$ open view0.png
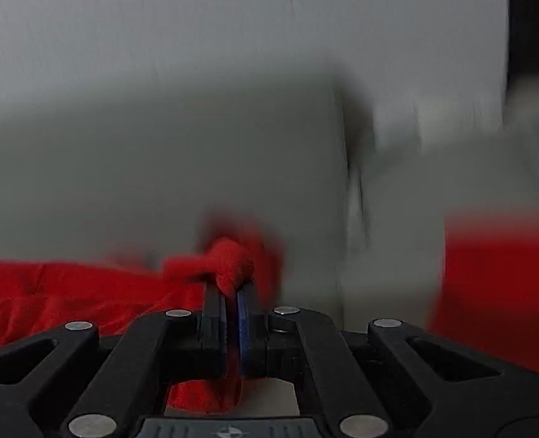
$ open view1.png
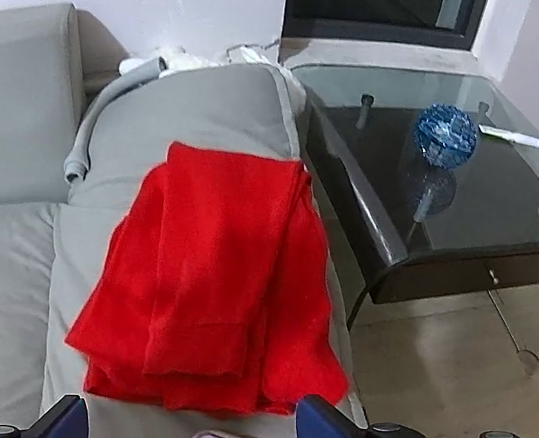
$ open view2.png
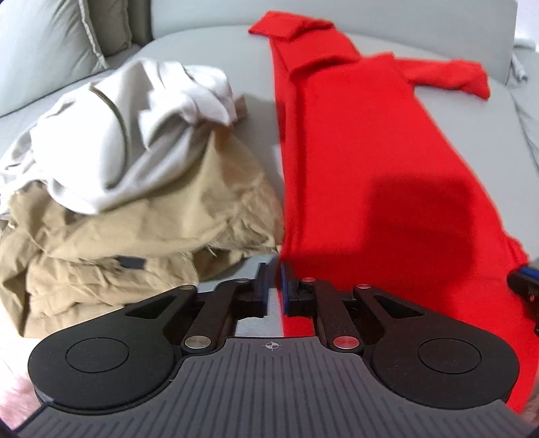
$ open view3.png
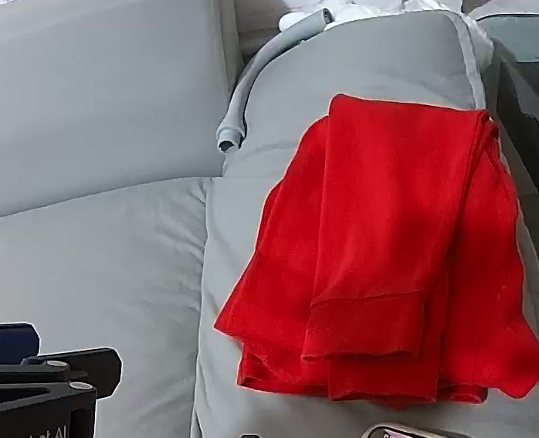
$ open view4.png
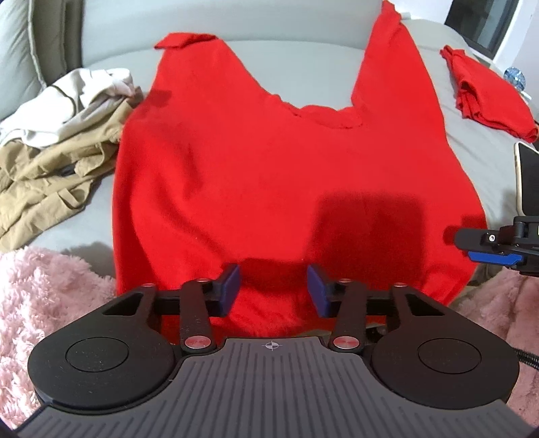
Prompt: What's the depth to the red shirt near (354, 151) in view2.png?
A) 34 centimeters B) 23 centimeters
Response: B

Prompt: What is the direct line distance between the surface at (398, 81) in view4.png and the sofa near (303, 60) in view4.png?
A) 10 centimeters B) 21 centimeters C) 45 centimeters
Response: B

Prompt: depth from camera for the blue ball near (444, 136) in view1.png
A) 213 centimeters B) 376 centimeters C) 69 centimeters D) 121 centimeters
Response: C

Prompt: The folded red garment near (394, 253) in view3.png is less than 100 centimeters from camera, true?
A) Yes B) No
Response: A

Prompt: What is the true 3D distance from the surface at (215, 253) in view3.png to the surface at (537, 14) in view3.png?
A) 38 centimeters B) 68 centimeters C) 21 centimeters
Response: B

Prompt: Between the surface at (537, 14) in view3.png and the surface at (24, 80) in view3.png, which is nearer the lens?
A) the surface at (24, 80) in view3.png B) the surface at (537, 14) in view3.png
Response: A

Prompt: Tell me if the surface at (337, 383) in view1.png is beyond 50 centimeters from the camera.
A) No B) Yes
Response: A

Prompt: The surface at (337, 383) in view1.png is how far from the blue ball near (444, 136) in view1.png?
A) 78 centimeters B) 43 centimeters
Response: B

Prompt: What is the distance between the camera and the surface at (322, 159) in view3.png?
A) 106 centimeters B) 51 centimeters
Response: B

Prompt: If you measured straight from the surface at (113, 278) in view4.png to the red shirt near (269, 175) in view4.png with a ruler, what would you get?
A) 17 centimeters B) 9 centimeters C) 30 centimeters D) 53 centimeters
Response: A

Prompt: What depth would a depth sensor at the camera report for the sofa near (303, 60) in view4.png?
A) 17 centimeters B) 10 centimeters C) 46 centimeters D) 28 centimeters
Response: C

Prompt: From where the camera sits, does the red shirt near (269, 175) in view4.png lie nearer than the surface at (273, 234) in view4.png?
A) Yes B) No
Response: B

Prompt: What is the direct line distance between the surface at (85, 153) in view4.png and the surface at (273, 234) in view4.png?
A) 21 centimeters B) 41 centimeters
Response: A

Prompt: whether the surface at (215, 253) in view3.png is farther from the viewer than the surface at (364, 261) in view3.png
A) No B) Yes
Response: B

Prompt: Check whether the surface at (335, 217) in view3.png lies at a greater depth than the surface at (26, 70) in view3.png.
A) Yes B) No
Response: B

